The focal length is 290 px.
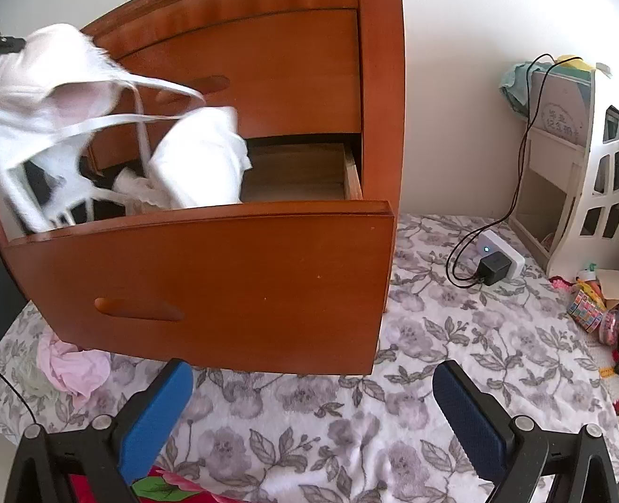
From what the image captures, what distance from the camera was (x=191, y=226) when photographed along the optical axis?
0.153m

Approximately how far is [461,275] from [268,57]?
0.481m

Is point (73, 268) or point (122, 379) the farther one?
point (122, 379)

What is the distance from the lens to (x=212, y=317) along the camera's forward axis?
193 millimetres

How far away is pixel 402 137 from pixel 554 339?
412 millimetres

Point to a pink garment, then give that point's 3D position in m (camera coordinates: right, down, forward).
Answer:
[70,368], at (-0.347, 0.158, 0.284)

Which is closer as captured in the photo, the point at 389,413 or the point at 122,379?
the point at 389,413

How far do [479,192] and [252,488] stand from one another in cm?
78.5

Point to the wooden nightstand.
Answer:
(381, 85)

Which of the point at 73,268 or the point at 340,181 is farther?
the point at 340,181

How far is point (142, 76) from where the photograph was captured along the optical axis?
0.266 meters

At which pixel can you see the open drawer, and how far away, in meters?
[211,274], 0.171 meters

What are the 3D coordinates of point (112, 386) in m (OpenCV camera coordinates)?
(-0.303, 0.199, 0.330)

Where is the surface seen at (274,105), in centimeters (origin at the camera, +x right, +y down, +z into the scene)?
(-3.8, -16.2, 28.8)

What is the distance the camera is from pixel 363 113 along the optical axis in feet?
0.928

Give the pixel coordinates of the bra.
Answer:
[51,90]

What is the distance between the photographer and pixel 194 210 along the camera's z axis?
158 millimetres

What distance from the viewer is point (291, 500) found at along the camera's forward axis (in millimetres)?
215

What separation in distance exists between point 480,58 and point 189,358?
77.9 cm

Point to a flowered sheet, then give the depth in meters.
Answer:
[416, 375], 0.336 meters

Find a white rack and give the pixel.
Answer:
(606,189)

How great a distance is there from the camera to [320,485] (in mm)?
228

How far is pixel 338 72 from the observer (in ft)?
0.862
